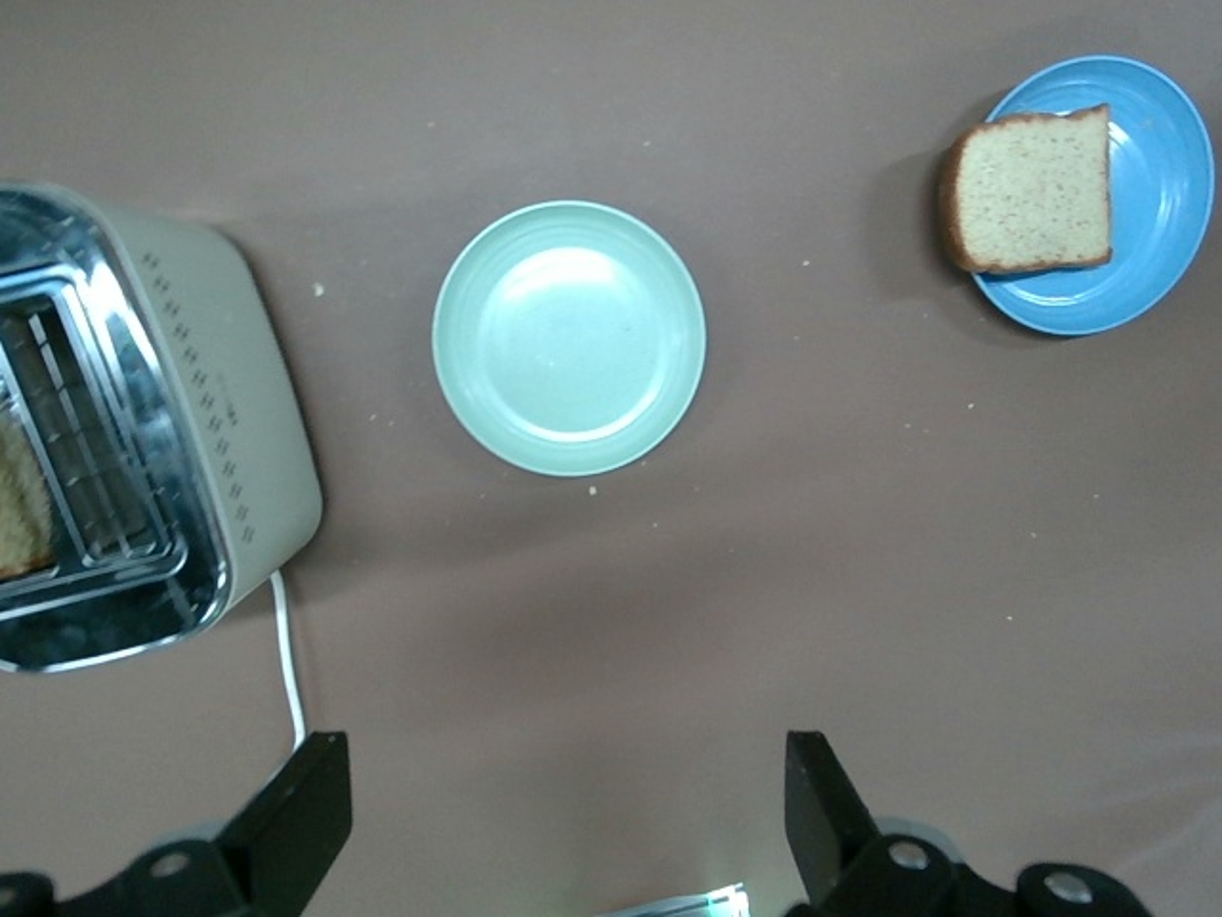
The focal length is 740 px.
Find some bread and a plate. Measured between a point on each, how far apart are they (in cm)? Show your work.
Bread: pixel (1032, 191), depth: about 52.9 cm
Plate: pixel (1169, 213), depth: about 56.4 cm
Difference in the image plane: about 12.6 cm
Depth difference = 56.4 - 52.9 = 3.5 cm
Distance = sqrt(difference in the image plane^2 + depth difference^2) = sqrt(12.6^2 + 3.5^2) = 13.1 cm
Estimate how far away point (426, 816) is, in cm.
63.6
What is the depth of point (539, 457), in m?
0.565
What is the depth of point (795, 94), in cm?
54.1
